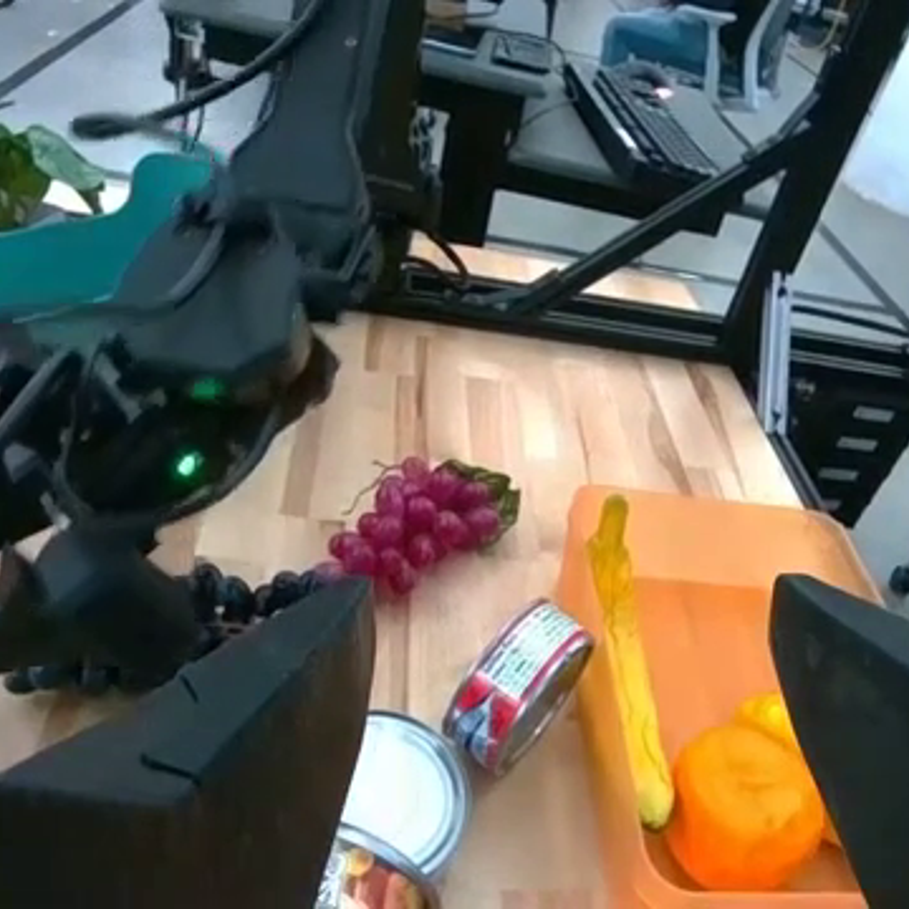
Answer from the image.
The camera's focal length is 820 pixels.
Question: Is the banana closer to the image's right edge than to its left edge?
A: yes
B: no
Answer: A

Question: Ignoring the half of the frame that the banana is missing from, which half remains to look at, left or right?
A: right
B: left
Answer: A

